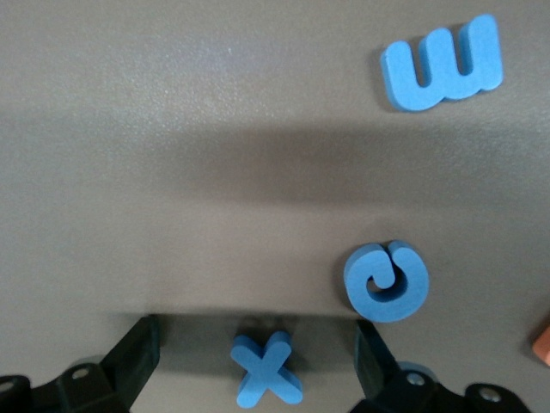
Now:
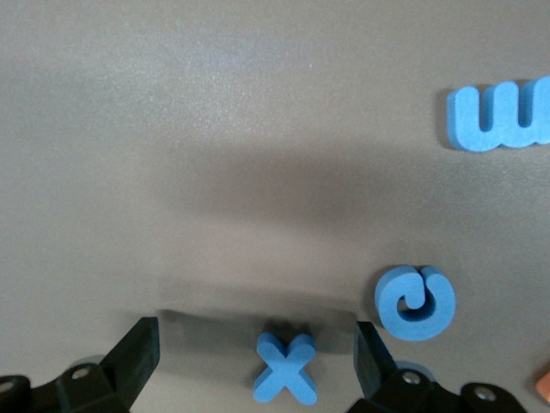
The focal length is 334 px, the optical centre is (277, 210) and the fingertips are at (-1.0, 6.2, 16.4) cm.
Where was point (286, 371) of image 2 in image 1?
[265, 372]
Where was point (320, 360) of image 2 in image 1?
[301, 355]
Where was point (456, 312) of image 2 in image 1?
[432, 285]
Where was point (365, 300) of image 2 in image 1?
[336, 286]
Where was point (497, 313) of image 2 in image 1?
[477, 279]
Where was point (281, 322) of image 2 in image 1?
[254, 321]
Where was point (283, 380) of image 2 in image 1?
[264, 383]
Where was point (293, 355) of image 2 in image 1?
[269, 356]
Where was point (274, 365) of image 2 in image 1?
[252, 368]
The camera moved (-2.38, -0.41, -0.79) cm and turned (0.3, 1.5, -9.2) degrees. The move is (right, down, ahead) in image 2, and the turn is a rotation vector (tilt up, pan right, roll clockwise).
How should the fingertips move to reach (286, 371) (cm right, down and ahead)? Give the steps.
In image 1: (265, 372)
Lens distortion: small
With the camera's turn undone = (265, 372) rotated by (-0.3, -1.5, 9.2) degrees = (230, 370)
Parallax in x = 230 − 286 = -56 px
Pixels from centre = 230 − 277 = -47 px
Depth = (focal length × move right − pixels from centre × move ahead) / parallax = (334 × (-2.38) − (-47) × (-0.79)) / (-56) = (-794.92 − 37.13) / (-56) = -832.05 / (-56) = 14.9 cm
Right of the camera = (x − centre x) × depth / focal length = (286 − 277) × 14.9 / 334 = 0.4 cm
Down from the camera = (y − centre y) × depth / focal length = (371 − 210) × 14.9 / 334 = 7.2 cm
From the fingertips = (right, down, depth) − fingertips = (0.4, 7.2, 14.9) − (-1.0, 6.2, 16.4) = (1.4, 1.0, -1.5) cm
Between the fingers? yes
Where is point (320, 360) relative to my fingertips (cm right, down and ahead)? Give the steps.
In image 1: (301, 355)
Lens distortion: small
With the camera's turn undone = (301, 355) rotated by (-0.3, -1.5, 9.2) degrees = (269, 358)
Parallax in x = 269 − 320 = -51 px
Pixels from centre = 269 − 277 = -8 px
Depth = (focal length × move right − pixels from centre × move ahead) / parallax = (334 × (-2.38) − (-8) × (-0.79)) / (-51) = (-794.92 − 6.32) / (-51) = -801.24 / (-51) = 15.7 cm
Right of the camera = (x − centre x) × depth / focal length = (320 − 277) × 15.7 / 334 = 2.0 cm
Down from the camera = (y − centre y) × depth / focal length = (360 − 210) × 15.7 / 334 = 7.1 cm
From the fingertips = (right, down, depth) − fingertips = (2.0, 7.1, 15.7) − (-1.0, 6.2, 16.4) = (3.0, 0.9, -0.7) cm
Between the fingers? maybe
